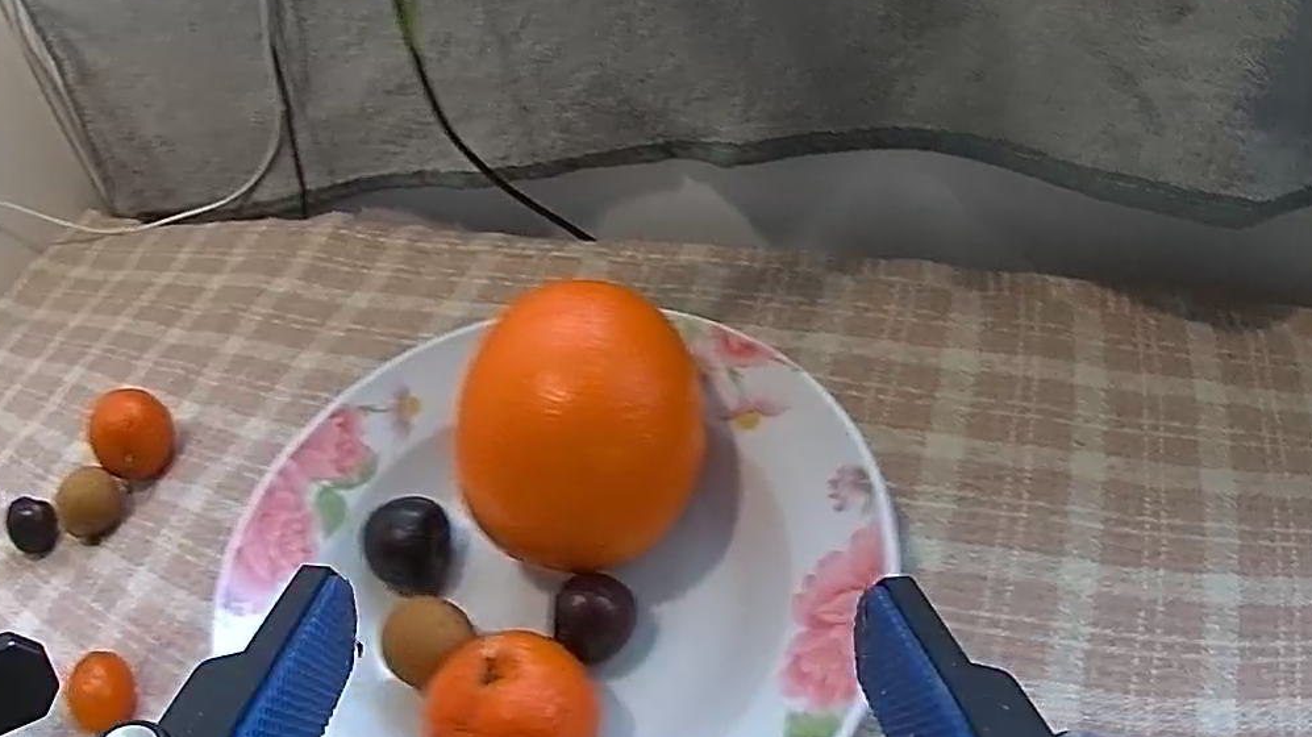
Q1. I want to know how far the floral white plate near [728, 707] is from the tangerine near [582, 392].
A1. about 8.1 centimetres

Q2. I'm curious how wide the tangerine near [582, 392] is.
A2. about 6.2 centimetres

